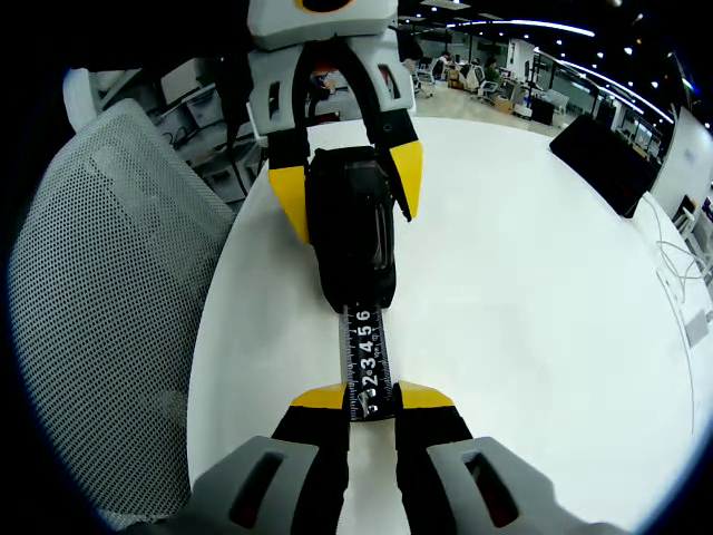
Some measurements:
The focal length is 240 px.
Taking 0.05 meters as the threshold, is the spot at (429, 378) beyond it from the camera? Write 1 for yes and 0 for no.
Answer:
1
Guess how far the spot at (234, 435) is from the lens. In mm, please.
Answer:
approximately 105 millimeters
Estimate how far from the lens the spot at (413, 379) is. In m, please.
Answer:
approximately 0.13 meters
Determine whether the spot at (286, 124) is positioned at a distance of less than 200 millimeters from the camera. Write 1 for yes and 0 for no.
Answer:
1
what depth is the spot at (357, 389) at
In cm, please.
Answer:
approximately 11 centimeters
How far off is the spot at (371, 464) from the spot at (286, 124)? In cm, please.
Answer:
approximately 19 centimeters
